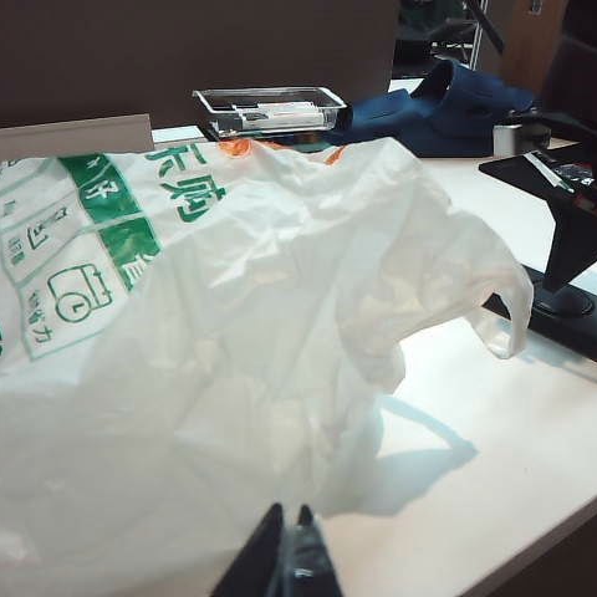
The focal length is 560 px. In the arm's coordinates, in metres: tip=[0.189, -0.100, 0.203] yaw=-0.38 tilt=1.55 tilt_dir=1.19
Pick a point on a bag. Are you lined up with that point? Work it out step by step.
Bag: at (185, 374)
Spot straight below the gripper: below the image
Offset right in the image ≈ -0.053 m
Offset up in the image ≈ 0.111 m
Image right, in the arm's axes = (cos(yaw), sin(yaw)) = (cos(-0.38), sin(-0.38)) = (0.929, -0.371)
Image up, in the arm's axes = (-sin(yaw), cos(yaw)) = (0.371, 0.929)
Move = offset right × image right + offset up × image up = -0.053 × (0.929, -0.371) + 0.111 × (0.371, 0.929) = (-0.008, 0.123) m
Target = tip + move = (0.189, -0.100) + (-0.008, 0.123) = (0.181, 0.023) m
Distance to move = √((-0.008)² + 0.123²) = 0.123 m
Lined up (within 0.02 m)? 0.123 ≥ 0.02, so no
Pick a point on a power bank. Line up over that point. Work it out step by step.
Power bank: at (582, 317)
Spot straight below the gripper: below the image
Offset right in the image ≈ 0.200 m
Offset up in the image ≈ 0.330 m
Image right, in the arm's axes = (cos(yaw), sin(yaw)) = (cos(-0.38), sin(-0.38)) = (0.929, -0.371)
Image up, in the arm's axes = (-sin(yaw), cos(yaw)) = (0.371, 0.929)
Move = offset right × image right + offset up × image up = 0.200 × (0.929, -0.371) + 0.330 × (0.371, 0.929) = (0.308, 0.232) m
Target = tip + move = (0.189, -0.100) + (0.308, 0.232) = (0.497, 0.132) m
Distance to move = √(0.308² + 0.232²) = 0.386 m
Lined up before the move (within 0.02 m)? 0.386 ≥ 0.02, so no
